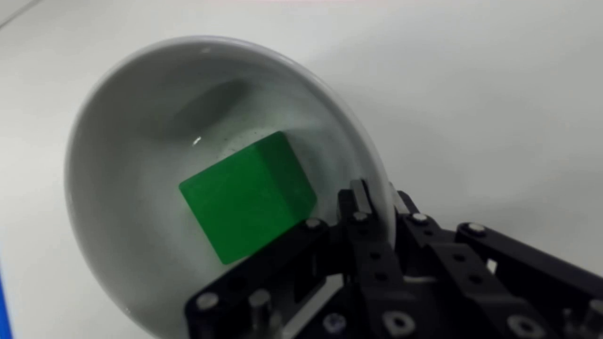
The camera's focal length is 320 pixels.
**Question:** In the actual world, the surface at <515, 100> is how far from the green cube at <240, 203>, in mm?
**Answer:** Estimated: 180 mm.

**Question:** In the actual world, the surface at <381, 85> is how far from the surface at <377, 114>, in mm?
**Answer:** Estimated: 19 mm.

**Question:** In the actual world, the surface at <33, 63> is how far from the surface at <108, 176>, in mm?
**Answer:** Estimated: 153 mm.

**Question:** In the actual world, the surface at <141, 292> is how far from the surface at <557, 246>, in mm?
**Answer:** Estimated: 259 mm.

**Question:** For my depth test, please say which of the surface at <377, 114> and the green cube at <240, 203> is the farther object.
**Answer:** I'd go with the surface at <377, 114>.

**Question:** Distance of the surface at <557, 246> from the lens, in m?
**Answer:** Somewhere near 0.209 m.

